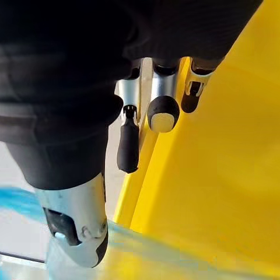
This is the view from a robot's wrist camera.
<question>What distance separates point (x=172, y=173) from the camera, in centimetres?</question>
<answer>It's roughly 17.9 centimetres from the lens.</answer>
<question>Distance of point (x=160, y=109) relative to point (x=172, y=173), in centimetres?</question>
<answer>9.2 centimetres or so.</answer>
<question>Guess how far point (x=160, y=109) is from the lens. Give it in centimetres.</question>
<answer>Point (x=160, y=109) sits about 10.6 centimetres away.</answer>
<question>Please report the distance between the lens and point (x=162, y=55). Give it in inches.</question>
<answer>About 2.6 inches from the camera.</answer>
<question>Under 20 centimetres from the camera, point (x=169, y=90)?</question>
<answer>yes</answer>
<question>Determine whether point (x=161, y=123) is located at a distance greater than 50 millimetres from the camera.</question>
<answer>yes</answer>
